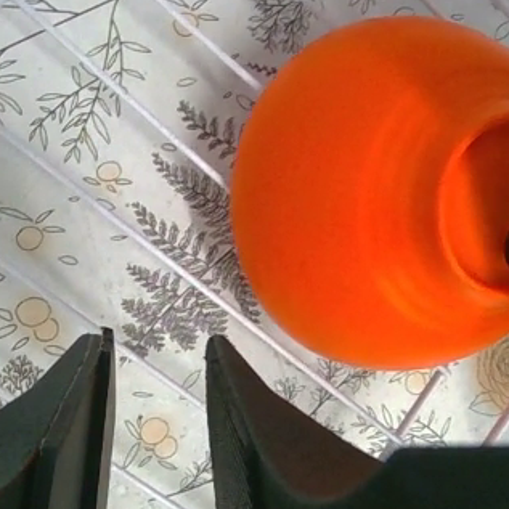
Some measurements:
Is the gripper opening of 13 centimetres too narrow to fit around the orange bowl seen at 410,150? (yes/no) No.
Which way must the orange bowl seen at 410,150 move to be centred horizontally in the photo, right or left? Left.
